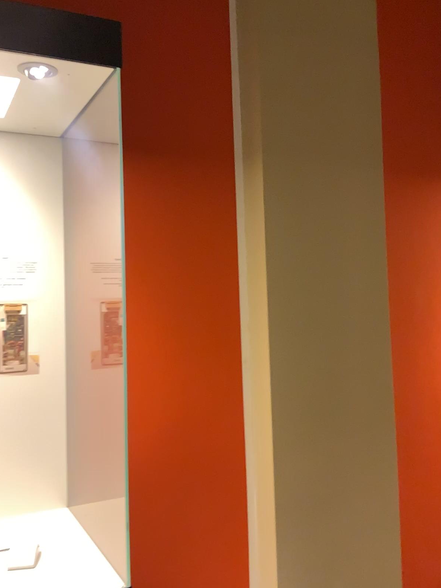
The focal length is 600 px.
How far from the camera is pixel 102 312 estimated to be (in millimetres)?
1263

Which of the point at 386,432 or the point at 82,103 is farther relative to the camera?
the point at 386,432

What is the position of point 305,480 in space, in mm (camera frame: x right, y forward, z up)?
(286, 2019, -624)

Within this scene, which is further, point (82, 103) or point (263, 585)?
point (263, 585)

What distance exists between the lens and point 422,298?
245cm

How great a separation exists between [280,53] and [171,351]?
108 cm

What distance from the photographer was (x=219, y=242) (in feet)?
6.71

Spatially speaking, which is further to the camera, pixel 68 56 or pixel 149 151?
pixel 149 151

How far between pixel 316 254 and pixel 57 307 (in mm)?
1103

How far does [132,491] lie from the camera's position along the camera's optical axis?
6.17 ft

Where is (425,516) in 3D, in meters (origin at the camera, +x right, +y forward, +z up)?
(0.82, 2.40, -0.89)

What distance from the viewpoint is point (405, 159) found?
2.44 metres

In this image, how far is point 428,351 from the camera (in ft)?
8.04

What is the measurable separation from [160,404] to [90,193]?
882 mm

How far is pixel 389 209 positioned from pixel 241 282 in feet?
2.53

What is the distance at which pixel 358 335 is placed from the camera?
2.14 metres

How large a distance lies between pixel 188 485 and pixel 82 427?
0.85m

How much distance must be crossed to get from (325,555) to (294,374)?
623 millimetres

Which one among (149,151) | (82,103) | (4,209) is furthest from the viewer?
(149,151)

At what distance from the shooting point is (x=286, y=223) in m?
2.00

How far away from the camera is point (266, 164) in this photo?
1.98 m

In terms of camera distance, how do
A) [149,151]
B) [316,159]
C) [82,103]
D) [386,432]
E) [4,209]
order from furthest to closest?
[386,432] > [316,159] > [149,151] > [82,103] > [4,209]

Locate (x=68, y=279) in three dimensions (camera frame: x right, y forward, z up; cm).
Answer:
(-31, 121, 3)
